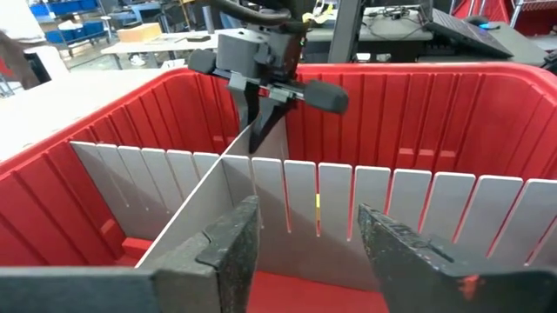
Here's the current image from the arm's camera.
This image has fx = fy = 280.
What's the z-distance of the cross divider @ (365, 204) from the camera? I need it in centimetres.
9.7 centimetres.
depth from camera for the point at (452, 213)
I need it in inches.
The camera is 9.6 inches from the point at (452, 213).
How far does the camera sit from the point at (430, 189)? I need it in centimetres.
Estimated at 23.8 centimetres.
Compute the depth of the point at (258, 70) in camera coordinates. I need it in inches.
It's about 11.0 inches away.
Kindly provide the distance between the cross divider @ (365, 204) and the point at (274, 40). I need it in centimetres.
~22.9 centimetres
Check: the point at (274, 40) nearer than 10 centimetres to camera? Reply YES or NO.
NO
